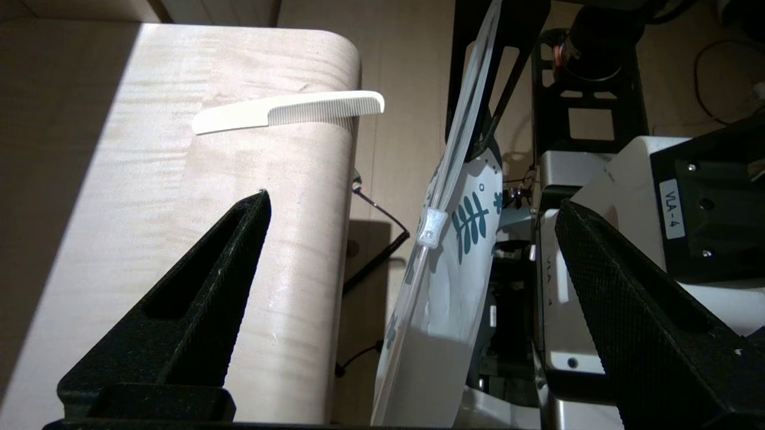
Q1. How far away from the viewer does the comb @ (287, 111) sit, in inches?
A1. ~13.4 in

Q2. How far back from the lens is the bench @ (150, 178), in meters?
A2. ~0.321 m

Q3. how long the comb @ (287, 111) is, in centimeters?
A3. ~17.0 cm

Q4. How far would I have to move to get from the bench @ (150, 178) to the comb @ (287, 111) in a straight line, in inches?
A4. ~5.0 in

